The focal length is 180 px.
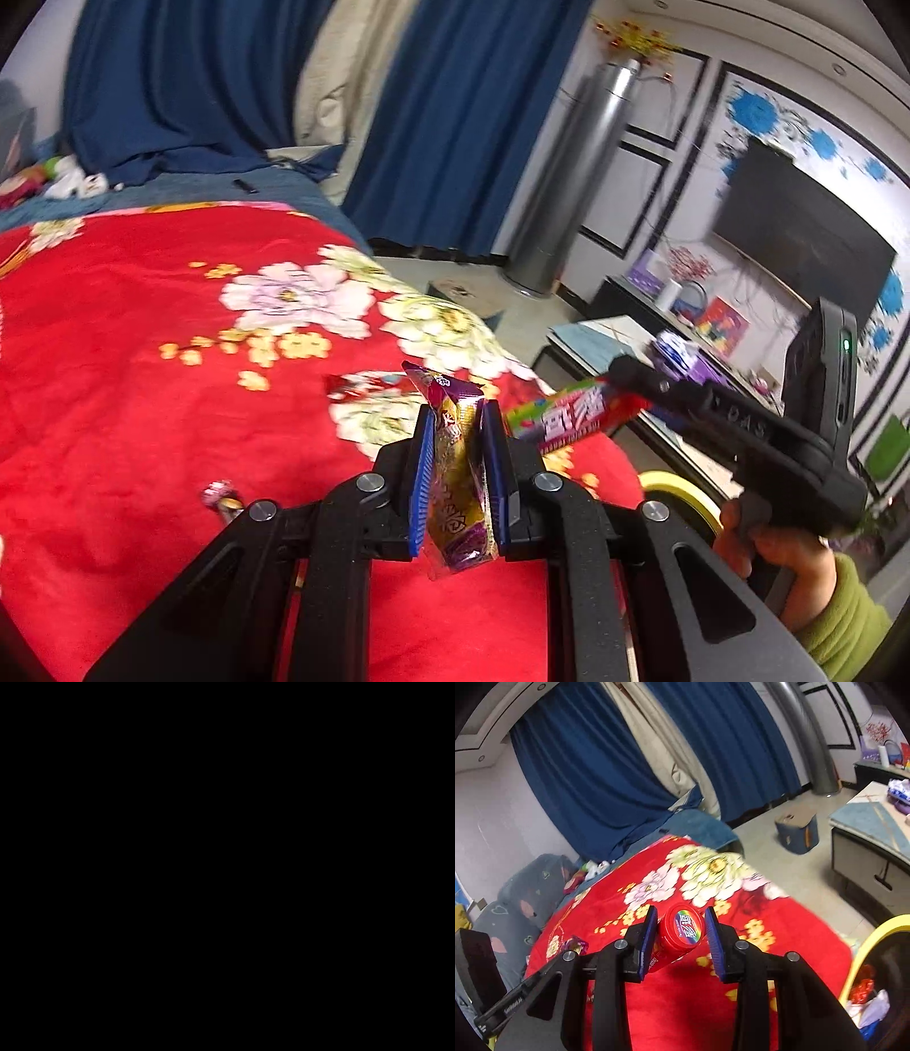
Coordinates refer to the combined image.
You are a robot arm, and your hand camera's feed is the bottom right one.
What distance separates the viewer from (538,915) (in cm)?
105.8

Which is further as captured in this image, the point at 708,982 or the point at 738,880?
the point at 738,880

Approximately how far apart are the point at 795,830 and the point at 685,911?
3.783 feet

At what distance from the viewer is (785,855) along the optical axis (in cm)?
112.2

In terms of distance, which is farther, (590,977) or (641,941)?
(641,941)

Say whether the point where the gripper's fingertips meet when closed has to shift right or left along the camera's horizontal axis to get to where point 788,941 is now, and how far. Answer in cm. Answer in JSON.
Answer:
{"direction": "right", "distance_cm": 12.7}

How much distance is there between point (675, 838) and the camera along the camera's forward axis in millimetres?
654

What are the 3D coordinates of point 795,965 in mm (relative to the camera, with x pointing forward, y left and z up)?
(59, -53, -45)

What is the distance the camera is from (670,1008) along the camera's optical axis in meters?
0.161

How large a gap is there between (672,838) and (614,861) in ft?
2.587

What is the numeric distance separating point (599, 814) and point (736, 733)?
5.378 feet

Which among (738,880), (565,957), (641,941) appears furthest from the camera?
(738,880)

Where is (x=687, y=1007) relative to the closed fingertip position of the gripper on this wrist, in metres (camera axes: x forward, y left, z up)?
(0.026, -0.006, -0.125)

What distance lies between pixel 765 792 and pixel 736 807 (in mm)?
416

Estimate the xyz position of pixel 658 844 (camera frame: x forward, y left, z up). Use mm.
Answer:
(661, 86, 91)

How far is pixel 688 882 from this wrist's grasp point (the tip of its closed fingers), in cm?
24.1

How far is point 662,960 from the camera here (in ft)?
0.399

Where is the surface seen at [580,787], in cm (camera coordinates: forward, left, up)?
(136.8, 98.5, 79.3)

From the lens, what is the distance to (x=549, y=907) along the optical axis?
1194 millimetres

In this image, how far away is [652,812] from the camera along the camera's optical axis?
165.2cm

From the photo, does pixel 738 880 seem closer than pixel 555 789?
Yes

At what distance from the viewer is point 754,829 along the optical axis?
5.450ft

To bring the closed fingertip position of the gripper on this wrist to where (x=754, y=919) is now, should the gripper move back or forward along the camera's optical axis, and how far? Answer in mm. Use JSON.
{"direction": "forward", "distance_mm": 91}

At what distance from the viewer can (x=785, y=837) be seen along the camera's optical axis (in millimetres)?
1085

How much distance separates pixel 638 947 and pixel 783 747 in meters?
2.258

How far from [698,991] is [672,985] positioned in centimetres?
4.0

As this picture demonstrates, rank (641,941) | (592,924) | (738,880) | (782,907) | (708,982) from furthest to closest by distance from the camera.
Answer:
(592,924) → (738,880) → (782,907) → (708,982) → (641,941)
